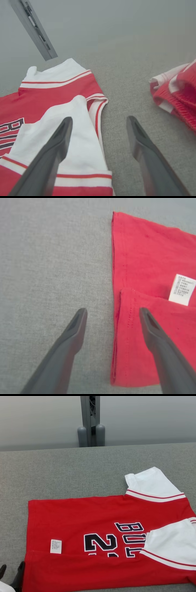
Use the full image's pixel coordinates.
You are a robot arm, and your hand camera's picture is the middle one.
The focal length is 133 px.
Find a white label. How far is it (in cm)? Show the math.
Position in the image: (182, 289)
Edges: (178, 303), (187, 276)
Size in pixels = √((187 − 178)² + (303 − 276)²) = 28 px
Physical size ≈ 3.2 cm
Depth = focal length × physical size / size in pixels = 133 × 3.2 / 28 = 15.2 cm
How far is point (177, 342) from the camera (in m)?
0.153
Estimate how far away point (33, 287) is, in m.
0.142
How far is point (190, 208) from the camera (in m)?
0.349
